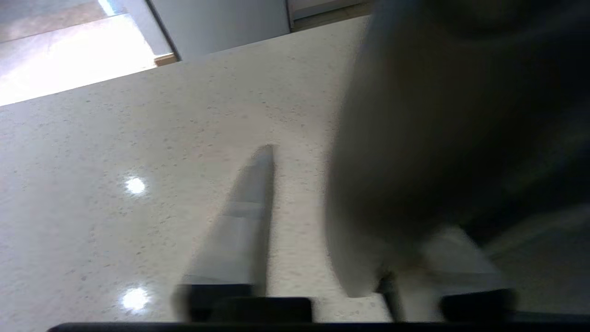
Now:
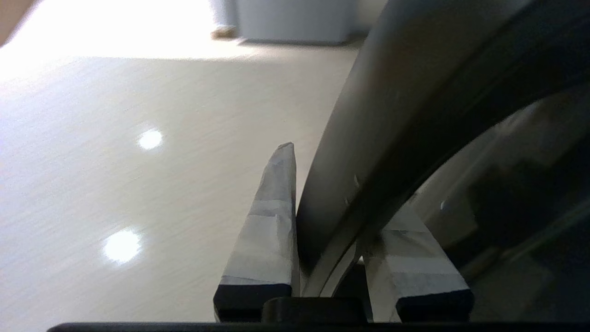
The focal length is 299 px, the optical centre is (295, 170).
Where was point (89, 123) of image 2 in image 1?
out of view
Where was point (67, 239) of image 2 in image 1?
out of view
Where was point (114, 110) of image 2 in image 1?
out of view
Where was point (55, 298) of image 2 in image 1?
out of view
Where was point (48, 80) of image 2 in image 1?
out of view
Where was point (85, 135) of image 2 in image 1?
out of view
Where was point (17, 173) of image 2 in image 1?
out of view
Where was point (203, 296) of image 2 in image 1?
out of view
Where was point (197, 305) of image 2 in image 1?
out of view
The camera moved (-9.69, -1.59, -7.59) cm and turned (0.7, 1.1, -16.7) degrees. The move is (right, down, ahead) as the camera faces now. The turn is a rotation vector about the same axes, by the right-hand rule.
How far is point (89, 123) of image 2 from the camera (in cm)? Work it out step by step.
In image 1: out of view, so can't triangulate
Depth by eye ≈ 39.6 cm
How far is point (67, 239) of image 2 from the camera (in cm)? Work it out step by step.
In image 1: out of view, so can't triangulate
Depth by eye ≈ 31.3 cm
